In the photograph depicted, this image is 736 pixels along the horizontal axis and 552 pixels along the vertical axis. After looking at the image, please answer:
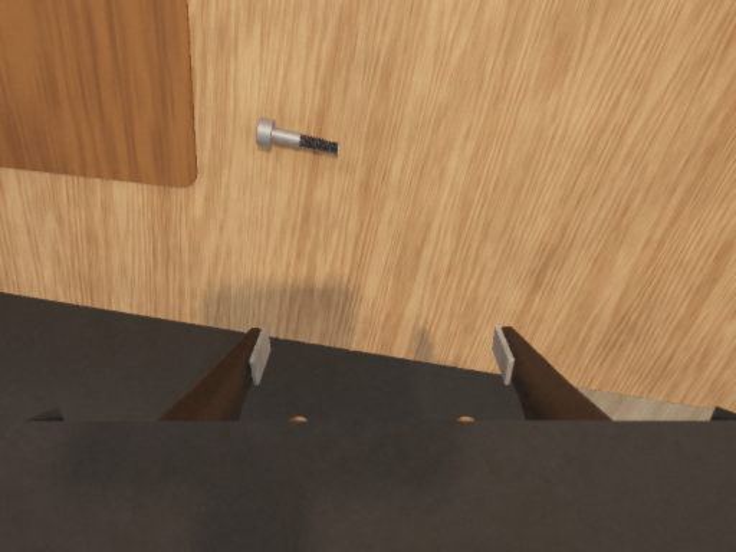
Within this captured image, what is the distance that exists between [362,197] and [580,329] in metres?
0.18

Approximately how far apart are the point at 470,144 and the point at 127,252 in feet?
0.73

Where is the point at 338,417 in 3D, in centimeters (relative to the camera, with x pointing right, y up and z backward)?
(-3.7, -17.8, -57.9)

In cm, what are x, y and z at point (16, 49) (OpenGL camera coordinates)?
(-18.0, 11.6, -23.6)

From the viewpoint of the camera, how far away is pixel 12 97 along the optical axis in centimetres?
24.7

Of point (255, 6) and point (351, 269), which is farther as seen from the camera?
point (351, 269)

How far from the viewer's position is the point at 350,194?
27.5 cm

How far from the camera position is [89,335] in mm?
617

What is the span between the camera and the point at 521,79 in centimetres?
24.4

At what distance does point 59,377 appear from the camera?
0.55m

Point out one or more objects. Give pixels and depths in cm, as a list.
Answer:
- bolt (291, 138): 24.8 cm

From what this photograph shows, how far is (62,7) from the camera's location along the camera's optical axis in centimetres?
22.8

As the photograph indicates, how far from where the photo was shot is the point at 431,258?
0.29 meters

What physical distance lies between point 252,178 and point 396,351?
15.3 centimetres

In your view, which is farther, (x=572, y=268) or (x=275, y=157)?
(x=572, y=268)

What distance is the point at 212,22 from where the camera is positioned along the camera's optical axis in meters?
0.23

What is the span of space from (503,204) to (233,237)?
16.7cm

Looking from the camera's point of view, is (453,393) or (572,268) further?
(453,393)
